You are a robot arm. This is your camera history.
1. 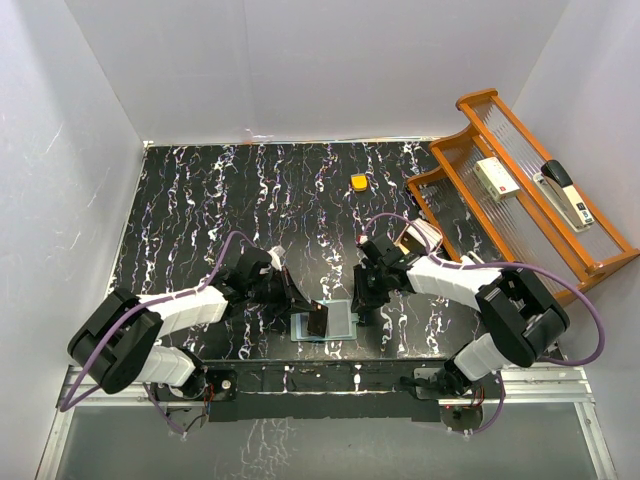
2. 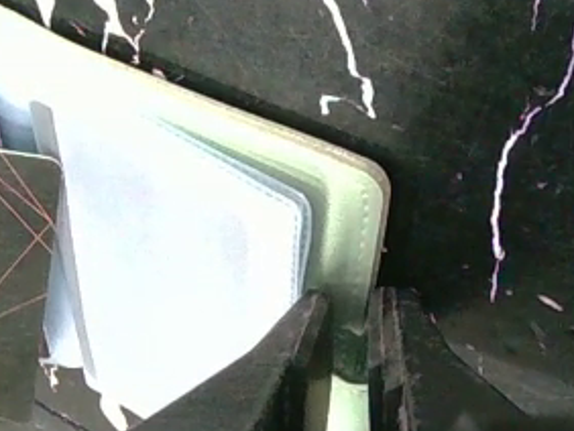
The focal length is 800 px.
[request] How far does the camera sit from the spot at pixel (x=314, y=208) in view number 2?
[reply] 13.5 cm
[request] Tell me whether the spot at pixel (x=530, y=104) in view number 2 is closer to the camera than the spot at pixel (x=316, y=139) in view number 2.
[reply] Yes
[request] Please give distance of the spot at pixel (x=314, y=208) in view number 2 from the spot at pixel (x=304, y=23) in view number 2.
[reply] 3.0 cm
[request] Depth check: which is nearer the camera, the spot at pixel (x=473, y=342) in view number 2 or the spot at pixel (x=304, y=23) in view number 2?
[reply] The spot at pixel (x=304, y=23) in view number 2
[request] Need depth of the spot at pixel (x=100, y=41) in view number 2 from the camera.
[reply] 15.1 cm
